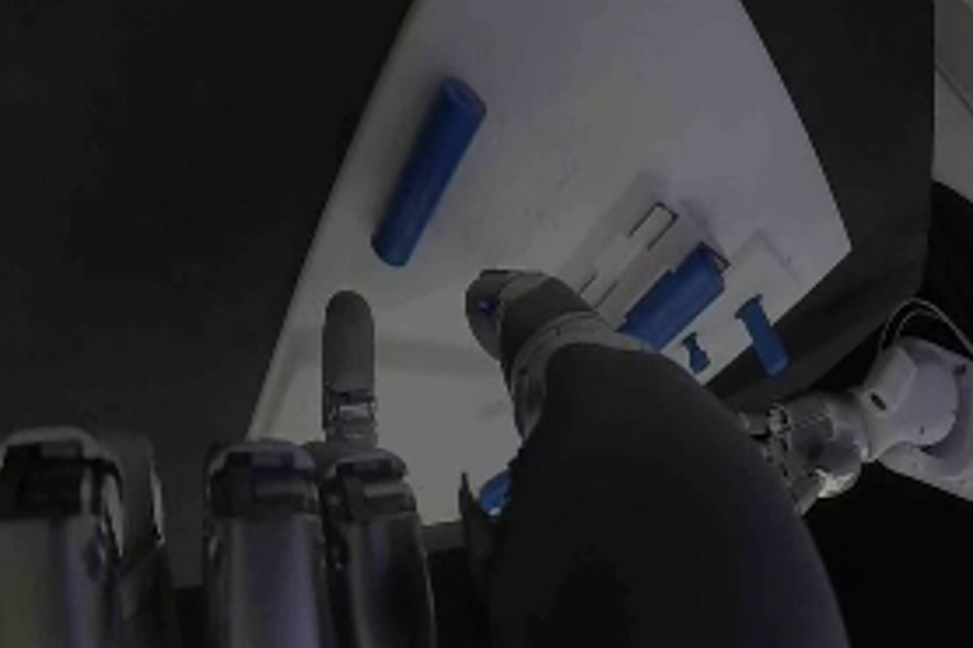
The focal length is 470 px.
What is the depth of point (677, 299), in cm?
20.0
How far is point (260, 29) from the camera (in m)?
0.100
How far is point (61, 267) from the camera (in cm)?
12.4
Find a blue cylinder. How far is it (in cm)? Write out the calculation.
Position in the image: (456, 113)
Endpoints: (383, 260), (469, 88)
Span in the image = √((469 − 383)² + (260 − 88)²) = 192 px
Physical span ≈ 5.1 cm
Distance from the camera = focal length × physical span / span in the image = 470 × 5.1 / 192 = 12.5 cm
